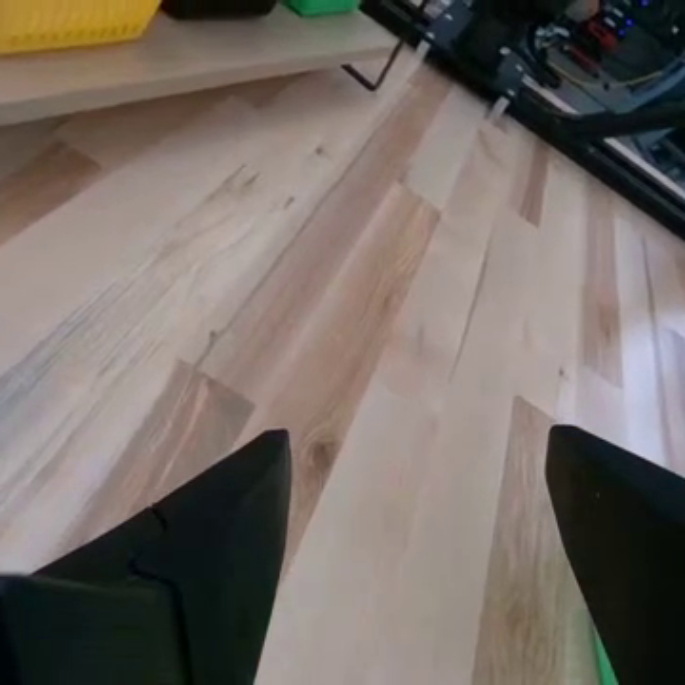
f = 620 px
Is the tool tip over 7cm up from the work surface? Yes.
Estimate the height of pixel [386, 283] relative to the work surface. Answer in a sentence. Its height is 0.0cm.
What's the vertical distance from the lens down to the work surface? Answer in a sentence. The camera is at 22.1cm.
